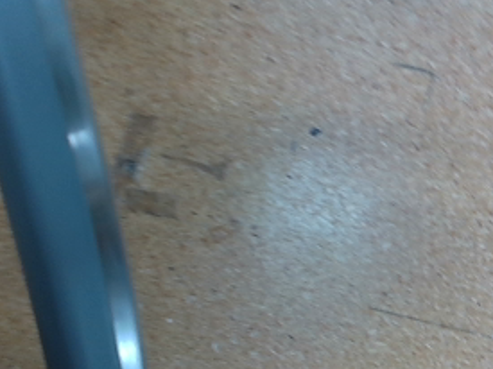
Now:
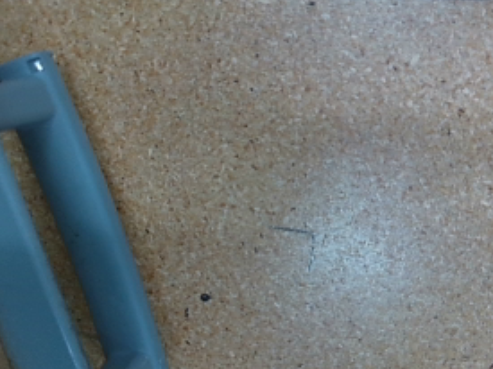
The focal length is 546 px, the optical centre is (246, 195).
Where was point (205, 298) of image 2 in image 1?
[314, 132]
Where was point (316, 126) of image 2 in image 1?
out of view
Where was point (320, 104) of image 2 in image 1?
out of view
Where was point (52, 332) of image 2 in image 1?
moved
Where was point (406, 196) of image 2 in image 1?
out of view
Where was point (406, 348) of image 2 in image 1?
out of view
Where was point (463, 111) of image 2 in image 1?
out of view
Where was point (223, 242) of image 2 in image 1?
[343, 76]
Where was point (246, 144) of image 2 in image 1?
out of view
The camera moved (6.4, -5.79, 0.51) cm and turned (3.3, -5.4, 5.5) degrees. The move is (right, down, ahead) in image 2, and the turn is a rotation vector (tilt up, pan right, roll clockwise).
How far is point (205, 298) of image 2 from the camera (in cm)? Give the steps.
Match in image 1: (314, 132)
Lens distortion: small
Corrected for the turn = (314, 132) rotated by (-3.3, 5.4, -5.5) degrees = (362, 154)
Parallax in x = 362 - 205 = 157 px
Pixels from centre = 362 - 246 = 116 px
Depth = (focal length * move right - pixels from centre * move ahead) / parallax = (546 * 6.4 - 116 * 0.51) / 157 = (3494.4 - 59.16) / 157 = 3435.24 / 157 = 21.9 cm
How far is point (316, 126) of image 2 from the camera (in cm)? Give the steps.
Match in image 1: out of view, so can't triangulate
Depth: about 19.5 cm
